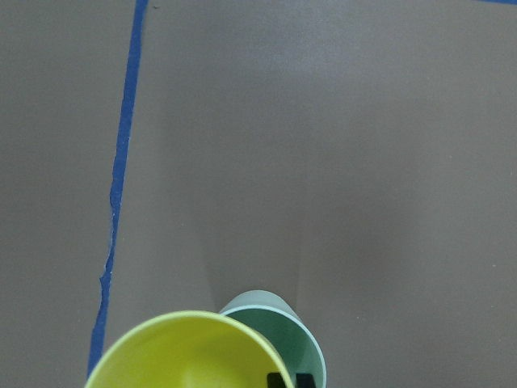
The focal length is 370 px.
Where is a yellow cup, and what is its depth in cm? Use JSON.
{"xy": [182, 349], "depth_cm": 20.6}
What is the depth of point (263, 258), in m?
0.295
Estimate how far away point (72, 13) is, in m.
0.302
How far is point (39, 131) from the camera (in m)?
0.298
